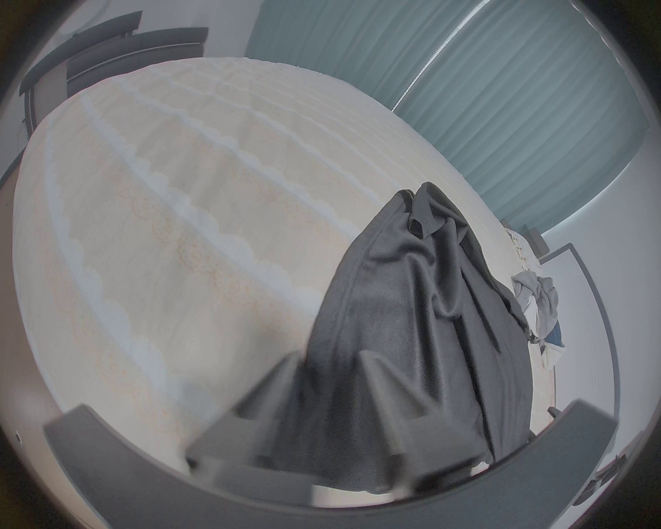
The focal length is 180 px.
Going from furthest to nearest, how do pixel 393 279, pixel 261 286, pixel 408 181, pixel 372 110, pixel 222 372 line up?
pixel 372 110
pixel 408 181
pixel 393 279
pixel 261 286
pixel 222 372

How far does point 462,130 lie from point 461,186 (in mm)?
810

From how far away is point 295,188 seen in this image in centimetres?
14.2

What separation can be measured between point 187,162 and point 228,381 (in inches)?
6.10

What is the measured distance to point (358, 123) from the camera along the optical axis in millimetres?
318

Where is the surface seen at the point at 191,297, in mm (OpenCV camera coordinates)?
(-71, 17, 77)

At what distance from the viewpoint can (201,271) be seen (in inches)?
3.35

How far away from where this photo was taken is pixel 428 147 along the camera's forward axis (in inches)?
28.15

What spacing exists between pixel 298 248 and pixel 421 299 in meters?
0.108

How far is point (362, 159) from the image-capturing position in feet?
0.746

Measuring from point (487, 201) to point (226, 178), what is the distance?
5.868 feet

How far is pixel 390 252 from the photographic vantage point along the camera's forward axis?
5.87 inches

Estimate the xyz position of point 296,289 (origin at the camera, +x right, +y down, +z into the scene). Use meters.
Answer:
(-0.020, 0.014, 0.104)

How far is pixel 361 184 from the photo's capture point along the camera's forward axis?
192 mm

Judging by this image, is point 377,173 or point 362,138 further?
point 362,138

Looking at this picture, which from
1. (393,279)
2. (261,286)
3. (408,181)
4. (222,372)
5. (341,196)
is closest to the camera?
(222,372)

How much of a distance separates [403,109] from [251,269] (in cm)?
158.0

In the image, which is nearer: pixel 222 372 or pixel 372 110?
pixel 222 372

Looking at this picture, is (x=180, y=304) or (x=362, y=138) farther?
(x=362, y=138)

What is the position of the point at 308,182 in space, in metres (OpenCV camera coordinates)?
(-0.019, -0.075, 0.153)

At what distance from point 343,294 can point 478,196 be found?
1.256m

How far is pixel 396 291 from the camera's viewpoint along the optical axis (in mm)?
136

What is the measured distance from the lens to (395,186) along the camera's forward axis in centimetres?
23.4
